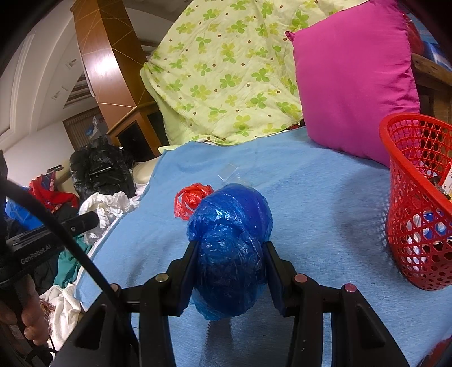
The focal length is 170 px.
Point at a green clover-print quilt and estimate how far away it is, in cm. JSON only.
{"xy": [219, 77], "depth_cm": 85.9}
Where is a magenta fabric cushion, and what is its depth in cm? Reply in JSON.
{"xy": [353, 82], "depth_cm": 20.1}
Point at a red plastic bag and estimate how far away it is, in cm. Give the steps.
Position in the image: (192, 194)
Edges: (174, 215), (202, 184)
Apparent size = √((202 - 174)² + (215 - 184)²) = 42 px
Real size ≈ 9.3 cm
Depth = focal length × real size / apparent size = 170 × 9.3 / 42 = 37.6 cm
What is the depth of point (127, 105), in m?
0.910
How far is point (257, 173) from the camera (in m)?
0.432
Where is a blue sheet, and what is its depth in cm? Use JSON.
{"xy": [327, 199], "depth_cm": 26.5}
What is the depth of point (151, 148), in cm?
108.6
